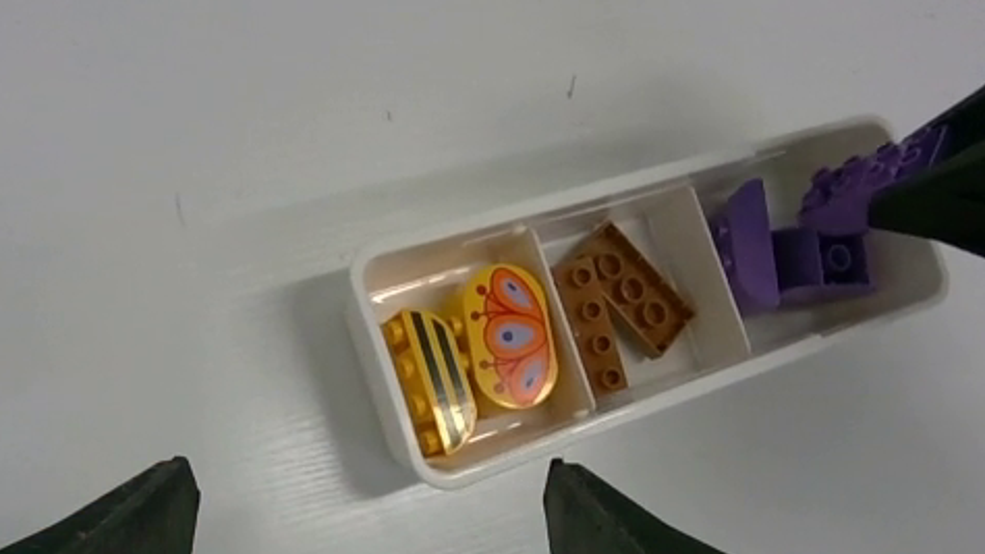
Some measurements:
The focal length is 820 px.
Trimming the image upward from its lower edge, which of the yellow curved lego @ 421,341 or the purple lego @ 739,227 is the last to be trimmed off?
the purple lego
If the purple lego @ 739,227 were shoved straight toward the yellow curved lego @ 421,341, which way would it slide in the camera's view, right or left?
left
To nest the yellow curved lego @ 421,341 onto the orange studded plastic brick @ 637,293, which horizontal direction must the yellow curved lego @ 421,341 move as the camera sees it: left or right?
right
